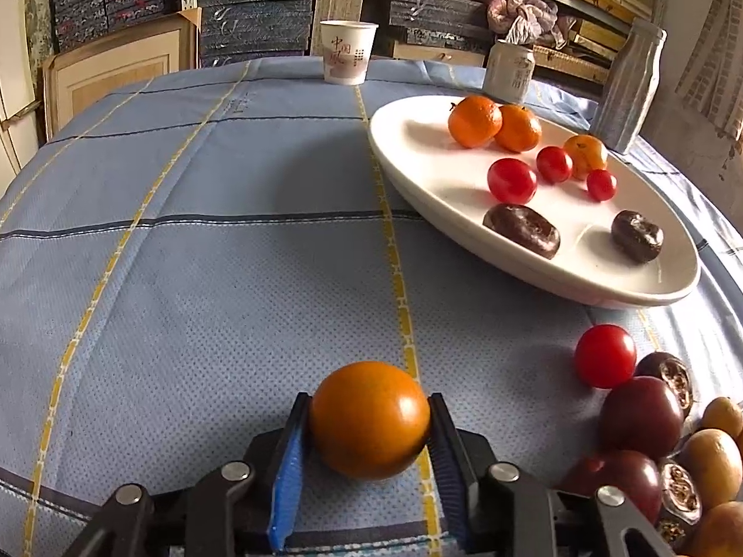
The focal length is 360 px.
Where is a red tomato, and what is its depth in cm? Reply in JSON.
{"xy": [607, 354], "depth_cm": 12.8}
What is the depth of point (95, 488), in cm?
9.5
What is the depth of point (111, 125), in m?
0.286
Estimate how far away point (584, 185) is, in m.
0.262
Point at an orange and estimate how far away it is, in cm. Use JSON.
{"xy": [368, 412], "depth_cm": 9.5}
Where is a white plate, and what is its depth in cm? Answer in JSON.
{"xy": [440, 176], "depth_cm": 23.0}
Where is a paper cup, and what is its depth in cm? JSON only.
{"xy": [345, 41], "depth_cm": 33.6}
